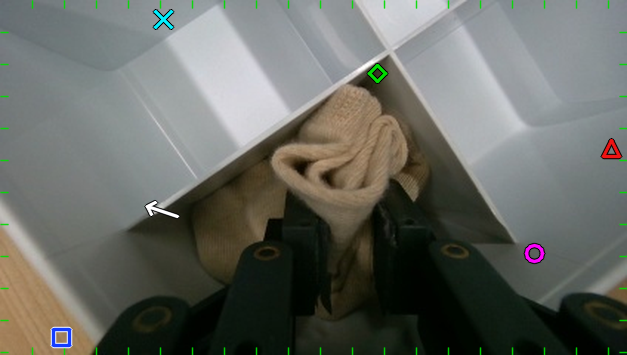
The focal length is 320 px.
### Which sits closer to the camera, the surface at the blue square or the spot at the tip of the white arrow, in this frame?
the spot at the tip of the white arrow

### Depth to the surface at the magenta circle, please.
7.8 centimeters

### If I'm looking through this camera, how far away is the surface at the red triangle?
10.0 centimeters

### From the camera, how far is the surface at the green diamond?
8.2 centimeters

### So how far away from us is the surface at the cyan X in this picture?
11.7 centimeters

